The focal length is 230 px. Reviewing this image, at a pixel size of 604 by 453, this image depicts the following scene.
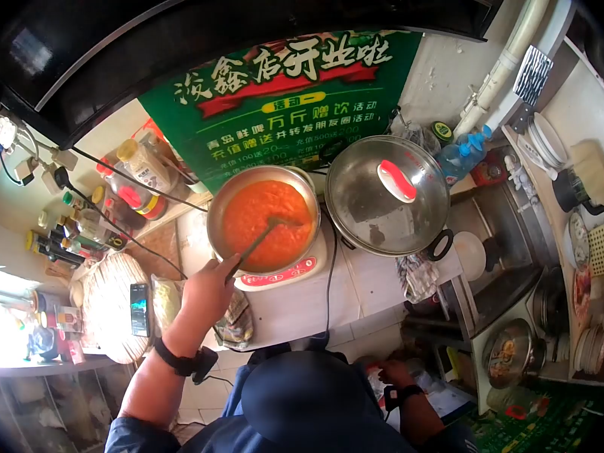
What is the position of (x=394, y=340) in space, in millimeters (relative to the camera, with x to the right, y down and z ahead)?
(583, 710, 1247)

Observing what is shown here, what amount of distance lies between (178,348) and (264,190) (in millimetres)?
469

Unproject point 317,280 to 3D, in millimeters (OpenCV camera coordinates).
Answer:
(46, 155, 656)

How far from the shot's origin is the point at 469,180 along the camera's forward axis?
729 mm

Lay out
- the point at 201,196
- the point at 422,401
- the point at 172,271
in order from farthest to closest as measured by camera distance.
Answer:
the point at 201,196 → the point at 172,271 → the point at 422,401

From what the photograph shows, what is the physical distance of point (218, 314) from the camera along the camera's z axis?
0.35 m

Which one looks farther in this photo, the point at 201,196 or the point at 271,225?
the point at 201,196

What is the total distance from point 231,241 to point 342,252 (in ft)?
1.05

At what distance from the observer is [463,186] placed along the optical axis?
0.74 meters

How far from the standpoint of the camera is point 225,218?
2.065ft

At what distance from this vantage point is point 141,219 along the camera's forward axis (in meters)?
0.68

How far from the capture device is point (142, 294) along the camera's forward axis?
55.1 cm

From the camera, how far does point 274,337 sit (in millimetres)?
622

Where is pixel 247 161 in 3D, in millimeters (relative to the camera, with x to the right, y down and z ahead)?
(-152, -182, 621)

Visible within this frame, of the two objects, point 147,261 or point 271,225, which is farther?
point 147,261

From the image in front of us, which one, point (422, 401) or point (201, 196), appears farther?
point (201, 196)

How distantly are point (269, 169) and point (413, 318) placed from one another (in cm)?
115.7

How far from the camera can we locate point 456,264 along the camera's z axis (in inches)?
25.28

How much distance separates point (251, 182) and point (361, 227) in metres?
0.38

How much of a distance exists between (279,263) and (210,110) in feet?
1.32

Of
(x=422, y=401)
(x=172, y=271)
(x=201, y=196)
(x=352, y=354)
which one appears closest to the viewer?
(x=422, y=401)

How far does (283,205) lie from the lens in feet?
2.07

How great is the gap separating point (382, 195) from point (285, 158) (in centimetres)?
30.4
